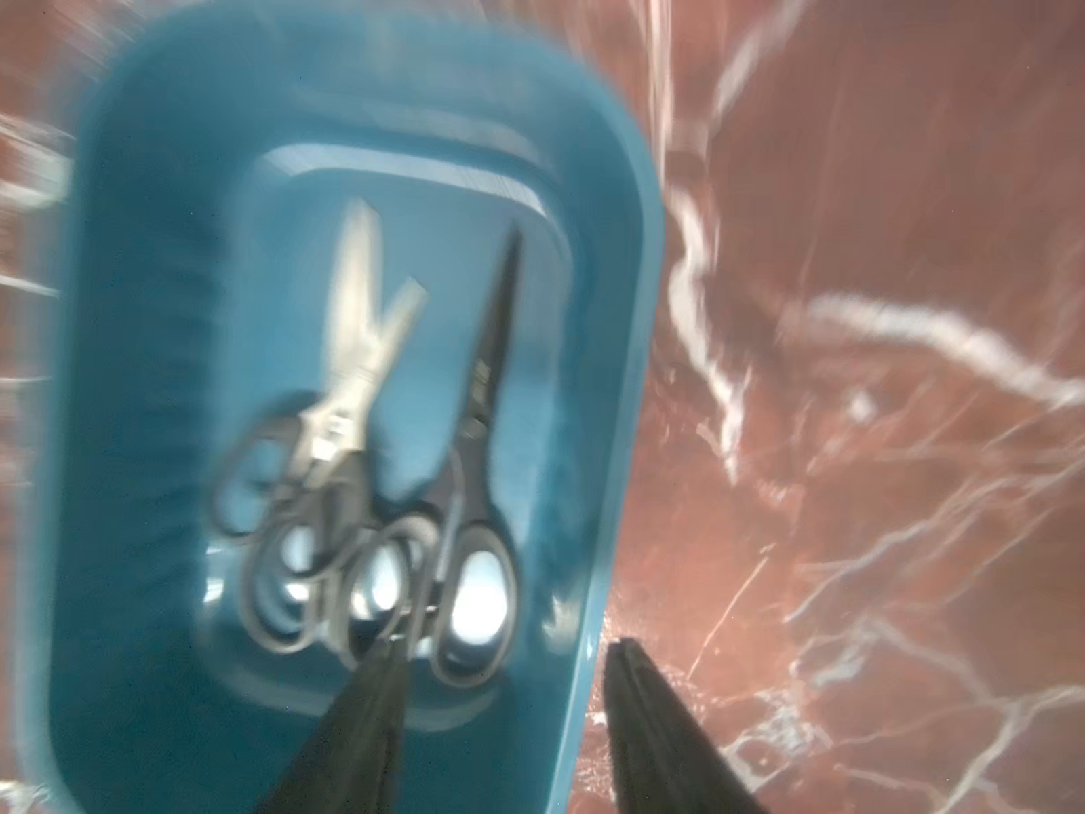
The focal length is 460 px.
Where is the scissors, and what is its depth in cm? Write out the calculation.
Pixel: (462, 608)
Edge pixels: (414, 652), (519, 265)
Apparent size = sqrt((519 - 414)^2 + (652 - 265)^2) = 401 px
Real size ≈ 15.3 cm
Distance = focal length * real size / apparent size = 460 * 15.3 / 401 = 17.6 cm
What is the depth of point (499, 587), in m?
0.19
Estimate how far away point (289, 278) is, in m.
0.18
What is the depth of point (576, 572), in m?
0.14
